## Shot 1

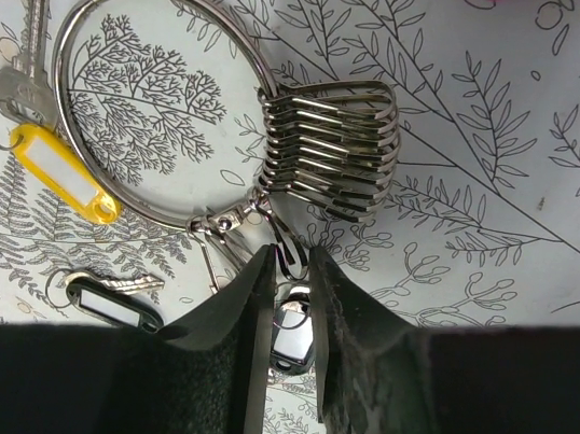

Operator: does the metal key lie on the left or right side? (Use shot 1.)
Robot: left
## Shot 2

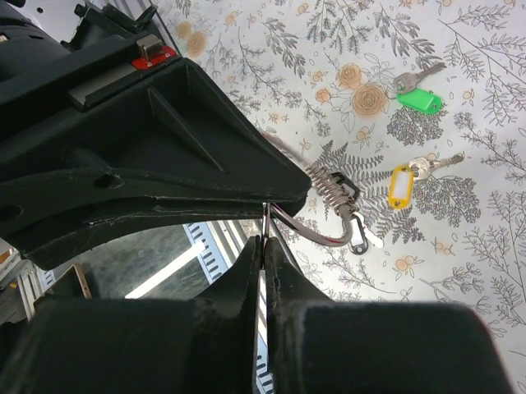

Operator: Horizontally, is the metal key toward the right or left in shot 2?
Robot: right
